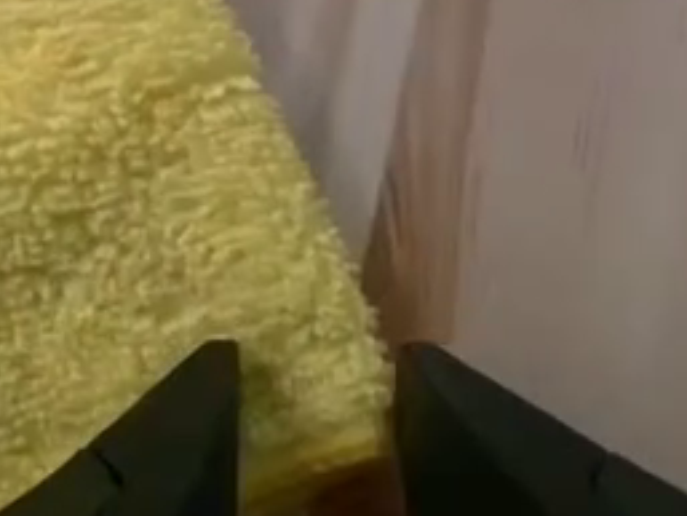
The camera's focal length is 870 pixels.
Seen from the camera, the spot at pixel (589, 113) lies at a depth of 14.5 centimetres.
The distance between the camera and the spot at pixel (450, 207) comes out to 13.6 centimetres.
As the crow flies, the spot at pixel (434, 300) to the spot at pixel (306, 228) is 2.8 centimetres.
Looking through the camera, the spot at pixel (306, 228) is about 11.3 centimetres away.
